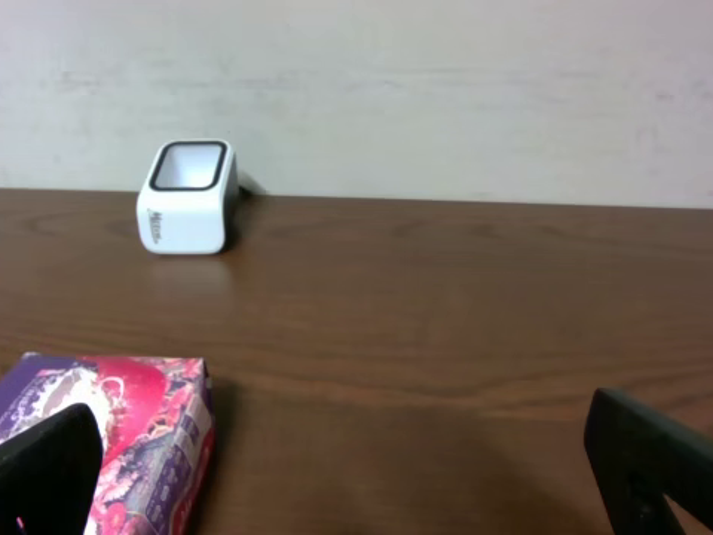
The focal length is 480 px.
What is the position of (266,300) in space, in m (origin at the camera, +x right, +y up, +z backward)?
(-0.079, -0.029, -0.421)

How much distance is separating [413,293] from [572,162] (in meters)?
0.285

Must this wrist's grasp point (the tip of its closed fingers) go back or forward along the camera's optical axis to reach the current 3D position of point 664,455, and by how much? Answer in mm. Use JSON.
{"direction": "back", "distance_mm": 21}

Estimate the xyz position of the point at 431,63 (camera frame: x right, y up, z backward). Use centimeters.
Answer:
(8.1, 22.3, -52.8)

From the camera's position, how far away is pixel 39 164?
62.8 centimetres

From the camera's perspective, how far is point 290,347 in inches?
14.52

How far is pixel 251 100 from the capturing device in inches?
22.14

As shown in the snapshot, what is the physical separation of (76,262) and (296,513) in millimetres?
362

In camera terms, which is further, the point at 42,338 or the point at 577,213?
the point at 577,213

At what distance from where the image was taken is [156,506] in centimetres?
20.1

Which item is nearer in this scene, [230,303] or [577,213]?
[230,303]

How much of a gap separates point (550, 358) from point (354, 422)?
0.511ft

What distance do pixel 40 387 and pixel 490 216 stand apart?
46.9 cm

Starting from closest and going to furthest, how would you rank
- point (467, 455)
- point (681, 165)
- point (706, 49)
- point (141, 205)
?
1. point (467, 455)
2. point (141, 205)
3. point (706, 49)
4. point (681, 165)

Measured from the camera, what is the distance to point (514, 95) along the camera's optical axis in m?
0.539

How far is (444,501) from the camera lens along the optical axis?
26.3cm

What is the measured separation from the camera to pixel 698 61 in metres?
0.509

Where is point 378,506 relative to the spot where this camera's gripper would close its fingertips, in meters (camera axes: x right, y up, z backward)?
(0.016, -0.094, -0.165)

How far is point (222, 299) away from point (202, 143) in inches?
7.71

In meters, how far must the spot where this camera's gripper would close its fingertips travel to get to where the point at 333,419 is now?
0.224

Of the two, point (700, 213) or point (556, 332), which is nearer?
point (556, 332)

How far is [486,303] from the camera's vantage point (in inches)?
16.44

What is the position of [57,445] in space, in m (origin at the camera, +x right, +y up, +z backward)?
(-0.050, -0.030, -0.078)

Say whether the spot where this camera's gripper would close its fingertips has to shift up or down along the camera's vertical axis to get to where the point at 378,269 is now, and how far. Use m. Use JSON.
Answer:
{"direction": "up", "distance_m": 0.032}

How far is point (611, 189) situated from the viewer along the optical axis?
1.914ft

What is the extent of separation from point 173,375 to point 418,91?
0.419m

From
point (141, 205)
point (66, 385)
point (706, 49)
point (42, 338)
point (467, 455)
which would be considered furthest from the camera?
point (706, 49)
